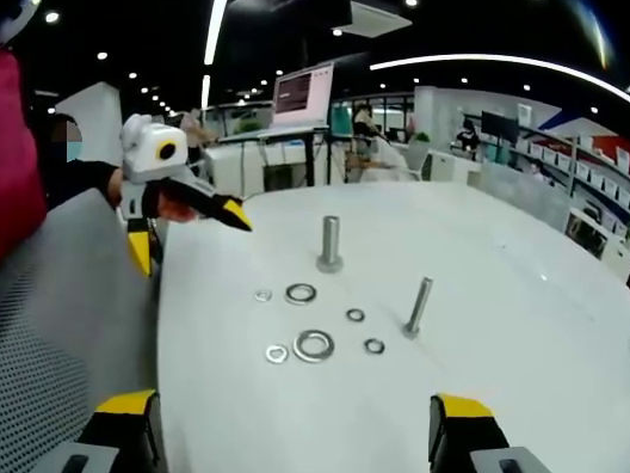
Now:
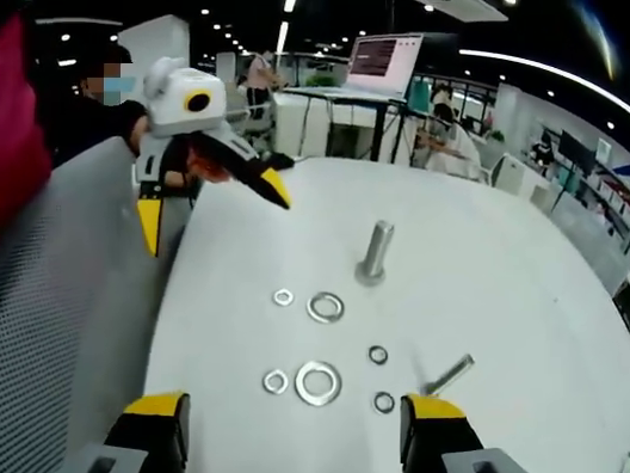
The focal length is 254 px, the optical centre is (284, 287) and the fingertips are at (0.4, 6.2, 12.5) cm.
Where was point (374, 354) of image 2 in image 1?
[352, 315]
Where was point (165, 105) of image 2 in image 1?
[140, 155]
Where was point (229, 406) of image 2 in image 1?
[241, 382]
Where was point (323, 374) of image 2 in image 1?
[316, 338]
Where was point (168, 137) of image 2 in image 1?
[144, 184]
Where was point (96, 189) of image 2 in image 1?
[85, 230]
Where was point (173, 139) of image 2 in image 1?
[147, 185]
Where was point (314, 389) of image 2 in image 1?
[311, 351]
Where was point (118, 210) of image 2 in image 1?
[106, 249]
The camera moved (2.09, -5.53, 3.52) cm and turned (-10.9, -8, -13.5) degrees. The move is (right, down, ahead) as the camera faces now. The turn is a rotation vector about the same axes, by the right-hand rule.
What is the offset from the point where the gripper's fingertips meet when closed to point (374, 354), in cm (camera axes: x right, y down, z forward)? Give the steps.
In image 1: (352, 315)
Lens distortion: small
With the camera's turn undone = (352, 315) rotated by (10.9, 8, 13.5) degrees = (388, 287)
Parallax in y = 287 - 354 = -67 px
Pixels from centre = 287 - 287 = 0 px
Depth = (focal length * move down - pixels from centre * move ahead) / parallax = (254 * (-5.53) - 0 * 3.52) / (-67) = (-1404.62 - 0) / (-67) = -1404.62 / (-67) = 21.0 cm
Right of the camera: about 7.9 cm
Down from the camera: about 5.9 cm
From the fingertips = (right, down, depth) - fingertips = (7.9, 5.9, 21.0) - (0.4, 6.2, 12.5) = (7.5, -0.3, 8.5) cm
If I closed now, would that point be between the fingertips? no
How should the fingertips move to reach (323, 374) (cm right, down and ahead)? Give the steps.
In image 1: (316, 338)
Lens distortion: small
With the camera's turn undone = (316, 338) rotated by (10.9, 8, 13.5) degrees = (344, 300)
Parallax in y = 300 - 374 = -74 px
Pixels from centre = 300 - 287 = 13 px
Depth = (focal length * move down - pixels from centre * move ahead) / parallax = (254 * (-5.53) - 13 * 3.52) / (-74) = (-1404.62 - 45.76) / (-74) = -1450.38 / (-74) = 19.6 cm
Right of the camera: about 3.2 cm
Down from the camera: about 7.1 cm
From the fingertips = (right, down, depth) - fingertips = (3.2, 7.1, 19.6) - (0.4, 6.2, 12.5) = (2.8, 0.9, 7.1) cm
If I closed now, would that point be between the fingertips? no
